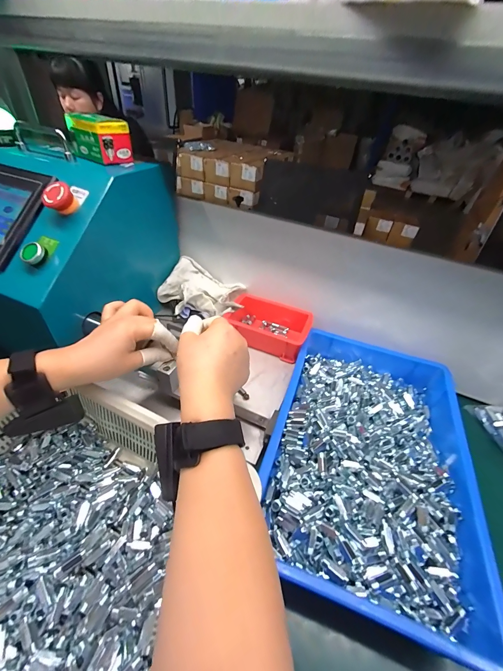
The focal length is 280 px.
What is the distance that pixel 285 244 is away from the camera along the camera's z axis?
1.600ft

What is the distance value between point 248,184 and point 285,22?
190.3 centimetres

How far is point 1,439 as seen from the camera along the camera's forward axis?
13.36 inches

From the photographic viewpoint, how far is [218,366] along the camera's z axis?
0.27m

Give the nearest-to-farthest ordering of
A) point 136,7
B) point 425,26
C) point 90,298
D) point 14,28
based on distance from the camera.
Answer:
point 425,26 → point 136,7 → point 14,28 → point 90,298

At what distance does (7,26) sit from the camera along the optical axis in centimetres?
37.6

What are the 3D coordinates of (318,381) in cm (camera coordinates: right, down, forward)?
(11.0, 7.5, 46.2)

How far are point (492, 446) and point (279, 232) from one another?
19.55 inches

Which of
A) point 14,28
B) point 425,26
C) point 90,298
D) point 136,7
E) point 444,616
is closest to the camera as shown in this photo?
point 425,26

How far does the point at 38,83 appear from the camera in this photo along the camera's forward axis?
44.74 inches

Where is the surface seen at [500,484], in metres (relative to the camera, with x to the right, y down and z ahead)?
(0.390, 0.232, 0.441)

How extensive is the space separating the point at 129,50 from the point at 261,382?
46.6cm

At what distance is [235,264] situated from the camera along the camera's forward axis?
21.99 inches

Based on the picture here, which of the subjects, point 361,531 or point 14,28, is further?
point 14,28

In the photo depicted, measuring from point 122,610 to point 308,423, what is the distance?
267 mm

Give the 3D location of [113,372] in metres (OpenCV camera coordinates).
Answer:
(-0.162, 0.044, 0.331)

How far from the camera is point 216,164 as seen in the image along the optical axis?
200.9 cm

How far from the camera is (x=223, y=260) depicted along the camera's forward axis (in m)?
0.56

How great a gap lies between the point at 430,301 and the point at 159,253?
51.3 centimetres

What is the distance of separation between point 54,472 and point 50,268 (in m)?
0.26

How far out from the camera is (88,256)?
525 millimetres

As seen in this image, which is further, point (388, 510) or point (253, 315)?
point (253, 315)

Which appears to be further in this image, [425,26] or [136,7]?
[136,7]
